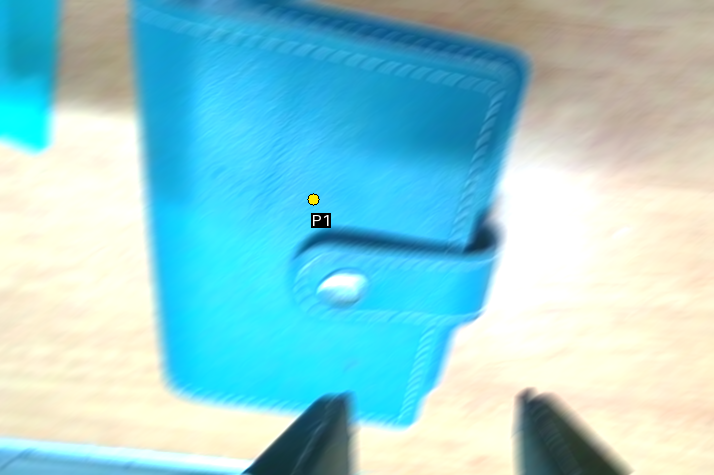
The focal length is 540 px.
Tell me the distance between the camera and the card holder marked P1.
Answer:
Approx. 11.2 cm
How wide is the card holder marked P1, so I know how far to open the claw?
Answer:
Approx. 7.9 cm
